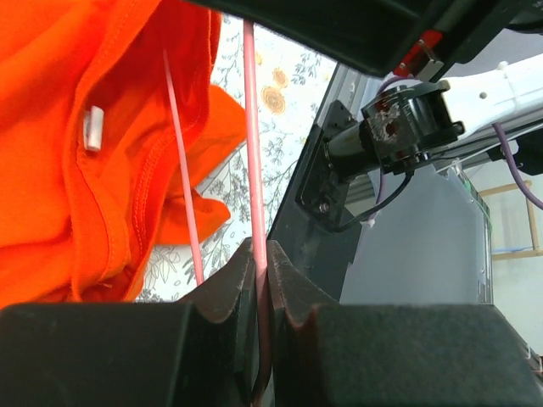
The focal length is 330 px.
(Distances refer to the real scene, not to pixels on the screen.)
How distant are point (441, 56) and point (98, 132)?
0.193m

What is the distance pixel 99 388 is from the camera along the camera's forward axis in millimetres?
29

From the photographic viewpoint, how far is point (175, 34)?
0.742ft

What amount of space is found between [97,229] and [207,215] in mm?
104

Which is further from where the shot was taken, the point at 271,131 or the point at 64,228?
the point at 271,131

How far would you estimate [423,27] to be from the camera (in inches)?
4.35

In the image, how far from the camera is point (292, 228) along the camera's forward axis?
37.0cm

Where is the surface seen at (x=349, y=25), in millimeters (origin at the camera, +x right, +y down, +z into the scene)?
(30, -64, 117)

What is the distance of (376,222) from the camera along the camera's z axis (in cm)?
48.4

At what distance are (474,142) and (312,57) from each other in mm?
368

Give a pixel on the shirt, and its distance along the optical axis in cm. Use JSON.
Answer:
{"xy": [76, 170], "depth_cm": 18.6}

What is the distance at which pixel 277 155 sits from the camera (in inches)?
15.04

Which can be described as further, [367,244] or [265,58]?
[367,244]

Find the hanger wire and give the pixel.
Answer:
(251, 153)

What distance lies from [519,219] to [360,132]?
2387 millimetres

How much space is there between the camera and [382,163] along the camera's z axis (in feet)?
1.181

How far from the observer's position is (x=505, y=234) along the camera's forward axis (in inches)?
86.06

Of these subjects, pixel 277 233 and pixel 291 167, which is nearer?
pixel 277 233

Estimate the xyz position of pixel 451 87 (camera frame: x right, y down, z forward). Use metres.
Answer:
(0.184, -0.117, 0.323)
